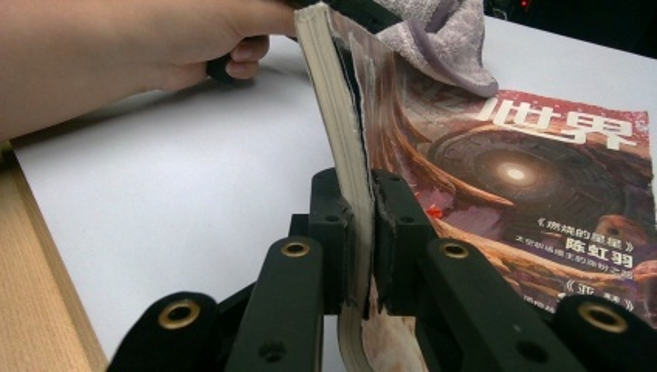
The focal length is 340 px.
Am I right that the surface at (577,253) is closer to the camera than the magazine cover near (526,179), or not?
Yes
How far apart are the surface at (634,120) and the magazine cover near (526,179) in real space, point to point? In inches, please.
Approximately 4.7 inches
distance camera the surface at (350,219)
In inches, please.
Approximately 3.3 inches
